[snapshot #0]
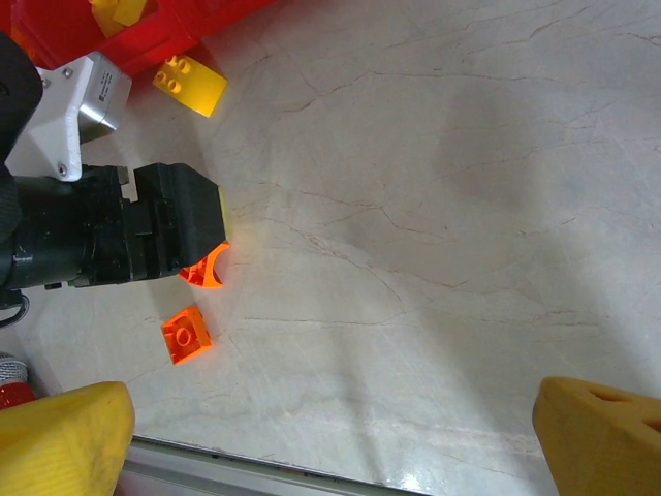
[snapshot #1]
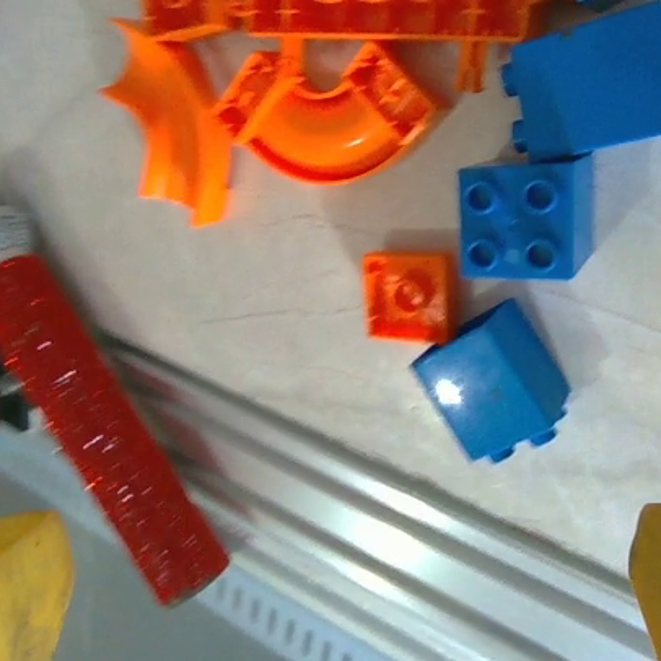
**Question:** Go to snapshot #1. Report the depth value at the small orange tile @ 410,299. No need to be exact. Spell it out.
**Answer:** twenty-three centimetres

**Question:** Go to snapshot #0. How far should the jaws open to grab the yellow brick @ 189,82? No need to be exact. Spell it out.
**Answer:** three centimetres

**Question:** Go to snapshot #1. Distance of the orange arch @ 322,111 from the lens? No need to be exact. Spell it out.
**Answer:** twenty-three centimetres

